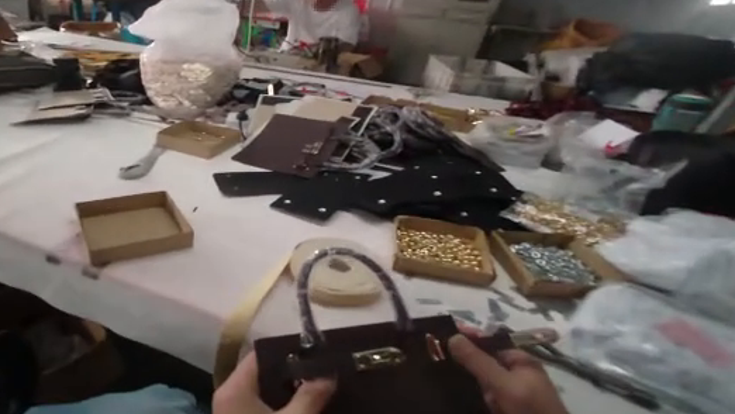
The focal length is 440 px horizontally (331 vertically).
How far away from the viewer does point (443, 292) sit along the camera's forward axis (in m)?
0.68

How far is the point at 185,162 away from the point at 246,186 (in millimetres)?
166

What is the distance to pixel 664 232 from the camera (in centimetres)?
82.6

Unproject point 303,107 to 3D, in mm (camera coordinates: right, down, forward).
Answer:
(-160, -326, 1058)

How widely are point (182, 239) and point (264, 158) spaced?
1.211ft

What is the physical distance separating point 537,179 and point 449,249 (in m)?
0.45

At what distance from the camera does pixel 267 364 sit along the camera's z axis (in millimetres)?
403

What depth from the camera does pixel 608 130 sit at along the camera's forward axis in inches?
50.11

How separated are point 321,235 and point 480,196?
0.32 m

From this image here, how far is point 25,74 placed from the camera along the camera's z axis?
1.04 m

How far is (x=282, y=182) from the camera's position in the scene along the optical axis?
85.6 centimetres

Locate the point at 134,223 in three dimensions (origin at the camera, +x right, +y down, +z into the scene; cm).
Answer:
(-36.0, 3.8, 62.0)

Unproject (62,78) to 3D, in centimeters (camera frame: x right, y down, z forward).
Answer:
(-93.1, -52.2, 111.6)

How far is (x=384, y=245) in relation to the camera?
71.7cm

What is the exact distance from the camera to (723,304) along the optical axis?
721 mm

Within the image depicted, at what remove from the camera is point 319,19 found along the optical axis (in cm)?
213.2
